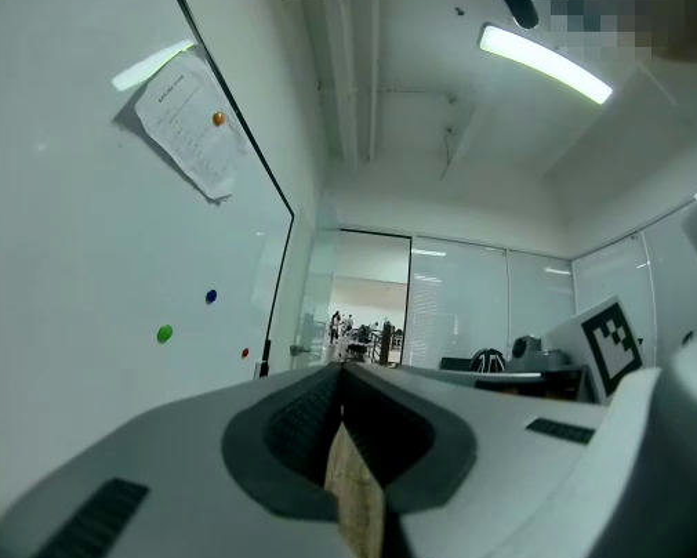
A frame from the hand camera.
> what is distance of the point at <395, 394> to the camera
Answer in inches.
3.2
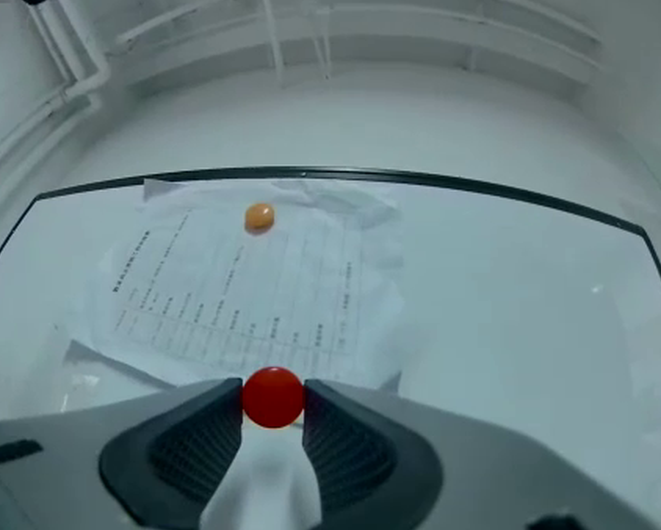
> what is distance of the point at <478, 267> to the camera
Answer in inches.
7.9
